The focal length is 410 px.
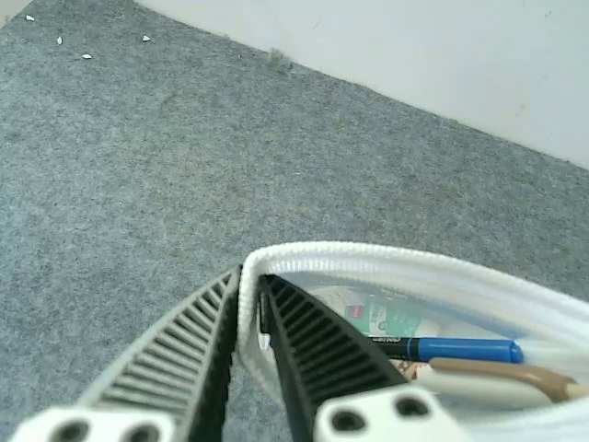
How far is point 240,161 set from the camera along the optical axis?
1.155 feet

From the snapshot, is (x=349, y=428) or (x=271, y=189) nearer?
(x=349, y=428)

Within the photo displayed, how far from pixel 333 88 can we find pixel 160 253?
0.745 ft

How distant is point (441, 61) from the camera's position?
1.284 feet

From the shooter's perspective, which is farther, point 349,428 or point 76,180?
point 76,180

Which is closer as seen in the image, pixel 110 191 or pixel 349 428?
pixel 349 428

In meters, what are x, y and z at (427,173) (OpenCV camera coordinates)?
(0.117, -0.044, 0.361)

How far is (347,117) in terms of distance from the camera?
38.6 centimetres

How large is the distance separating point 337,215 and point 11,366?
0.247 meters

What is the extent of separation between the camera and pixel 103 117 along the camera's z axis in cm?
36.2

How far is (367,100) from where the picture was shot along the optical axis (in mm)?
399

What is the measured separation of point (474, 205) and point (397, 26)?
7.04 inches

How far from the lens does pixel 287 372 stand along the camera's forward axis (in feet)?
0.313

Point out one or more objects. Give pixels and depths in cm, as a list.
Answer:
- blue pen (460, 350): 14.7 cm

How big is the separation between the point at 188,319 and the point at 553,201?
1.169 feet

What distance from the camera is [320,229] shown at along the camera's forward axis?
12.88 inches

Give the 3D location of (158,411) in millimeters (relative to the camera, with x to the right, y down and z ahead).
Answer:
(-25, 35, 79)

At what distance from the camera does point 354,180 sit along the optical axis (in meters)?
0.352
